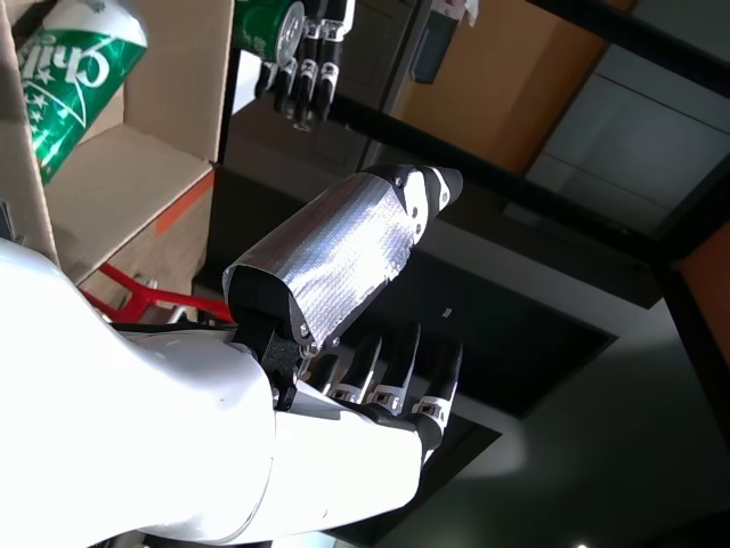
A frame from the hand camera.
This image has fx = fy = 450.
How far do you reckon the point at column 626, row 470 is from the point at column 193, row 264, in centimeters? 333 cm
What's the distance to the point at column 632, row 461 from the camera position, in centimeters? 307 cm
What depth does the camera see the point at column 650, row 153 at, in centimeters? 204 cm
